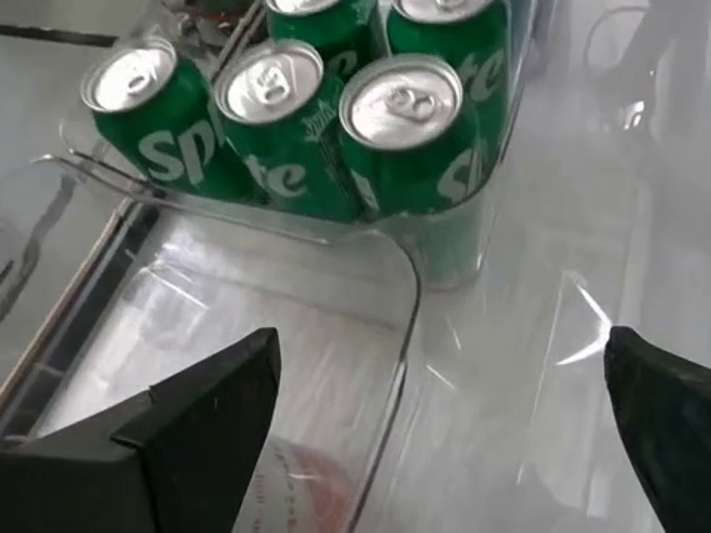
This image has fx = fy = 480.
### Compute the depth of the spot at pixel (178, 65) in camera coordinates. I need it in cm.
Roughly 26.9cm.

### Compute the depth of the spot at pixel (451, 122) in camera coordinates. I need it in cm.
Roughly 20.2cm.

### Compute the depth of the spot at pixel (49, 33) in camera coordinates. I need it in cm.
Roughly 243.4cm.

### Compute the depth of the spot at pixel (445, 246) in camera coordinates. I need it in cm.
Roughly 25.8cm.

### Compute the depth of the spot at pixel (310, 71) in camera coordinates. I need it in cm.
Roughly 23.6cm.

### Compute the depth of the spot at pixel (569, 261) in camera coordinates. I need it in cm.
Roughly 29.5cm.

